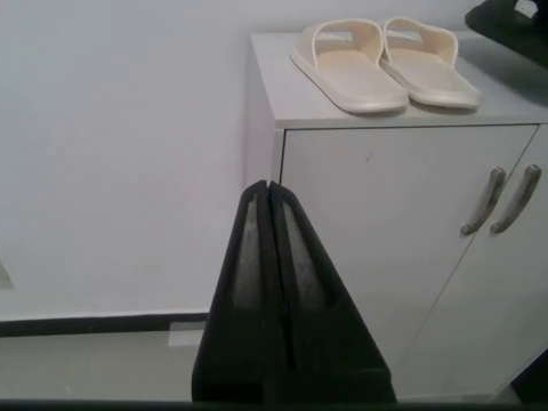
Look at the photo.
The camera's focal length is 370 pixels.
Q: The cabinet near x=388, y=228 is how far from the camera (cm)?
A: Maybe 39.6 cm.
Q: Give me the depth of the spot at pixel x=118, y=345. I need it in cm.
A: Its depth is about 80.5 cm.
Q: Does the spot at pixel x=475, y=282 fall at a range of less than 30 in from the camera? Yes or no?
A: yes
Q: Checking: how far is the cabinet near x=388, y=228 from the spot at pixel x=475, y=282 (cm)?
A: Just about 17.3 cm.
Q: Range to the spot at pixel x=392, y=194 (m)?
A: Looks like 0.366 m.
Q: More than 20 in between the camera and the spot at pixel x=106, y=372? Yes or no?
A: yes
